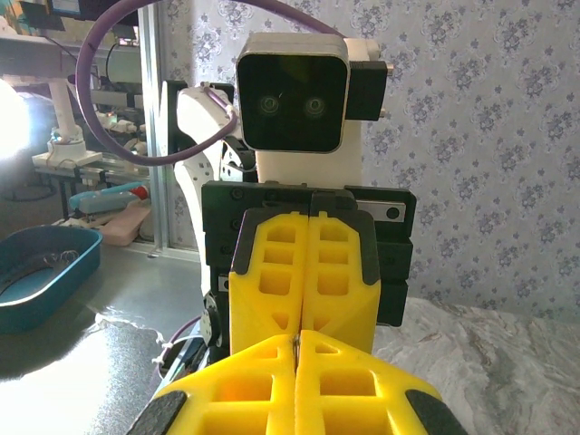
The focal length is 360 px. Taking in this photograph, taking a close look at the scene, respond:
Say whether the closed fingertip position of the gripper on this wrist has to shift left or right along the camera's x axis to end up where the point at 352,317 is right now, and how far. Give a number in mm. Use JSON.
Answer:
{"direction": "right", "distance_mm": 17}

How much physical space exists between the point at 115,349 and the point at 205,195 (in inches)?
18.16

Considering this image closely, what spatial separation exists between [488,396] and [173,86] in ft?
1.990

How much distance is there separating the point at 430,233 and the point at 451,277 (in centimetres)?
11.7

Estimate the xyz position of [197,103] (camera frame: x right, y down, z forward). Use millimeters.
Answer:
(-108, -131, 406)

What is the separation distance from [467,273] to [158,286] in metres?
0.622

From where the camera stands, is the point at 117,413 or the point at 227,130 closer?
the point at 227,130

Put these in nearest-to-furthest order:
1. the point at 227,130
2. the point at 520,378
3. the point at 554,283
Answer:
the point at 227,130, the point at 520,378, the point at 554,283

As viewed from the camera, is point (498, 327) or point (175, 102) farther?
point (498, 327)

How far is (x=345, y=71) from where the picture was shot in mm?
130

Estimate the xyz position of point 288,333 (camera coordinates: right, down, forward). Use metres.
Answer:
(-0.001, 0.033, 0.101)

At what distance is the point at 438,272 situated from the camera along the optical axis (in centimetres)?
74.6

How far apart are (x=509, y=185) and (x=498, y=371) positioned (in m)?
0.331

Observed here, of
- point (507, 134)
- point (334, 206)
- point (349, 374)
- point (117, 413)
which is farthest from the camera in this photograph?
point (507, 134)

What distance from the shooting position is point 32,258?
0.679 metres

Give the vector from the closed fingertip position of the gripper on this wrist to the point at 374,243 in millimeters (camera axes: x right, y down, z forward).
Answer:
(30, -26, 38)

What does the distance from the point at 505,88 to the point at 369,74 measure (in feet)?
1.954

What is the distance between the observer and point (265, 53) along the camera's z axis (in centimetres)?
13.0

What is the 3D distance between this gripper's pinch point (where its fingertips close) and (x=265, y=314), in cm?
1.6

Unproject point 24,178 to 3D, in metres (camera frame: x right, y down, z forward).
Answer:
(-2.282, -0.334, 3.001)

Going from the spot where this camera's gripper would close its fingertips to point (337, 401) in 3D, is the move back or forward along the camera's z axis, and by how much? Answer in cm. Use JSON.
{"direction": "back", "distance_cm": 3.2}

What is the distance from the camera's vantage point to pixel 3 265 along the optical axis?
63.3 centimetres

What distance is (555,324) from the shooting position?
66.9 centimetres

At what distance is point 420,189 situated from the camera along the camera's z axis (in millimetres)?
684

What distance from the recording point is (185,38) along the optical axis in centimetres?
64.2

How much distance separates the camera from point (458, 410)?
0.473 meters
